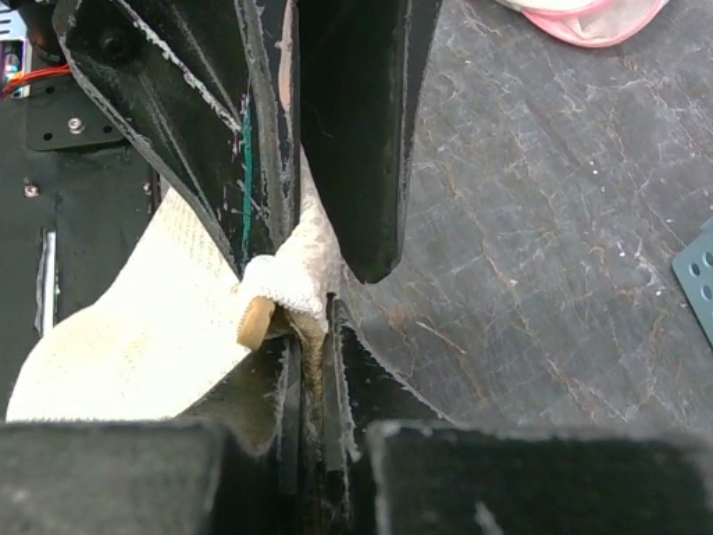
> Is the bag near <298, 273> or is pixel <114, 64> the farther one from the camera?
pixel <114, 64>
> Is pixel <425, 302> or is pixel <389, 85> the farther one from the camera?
pixel <425, 302>
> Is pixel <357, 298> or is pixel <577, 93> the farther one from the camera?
pixel <577, 93>
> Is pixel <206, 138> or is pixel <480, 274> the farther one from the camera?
pixel <480, 274>
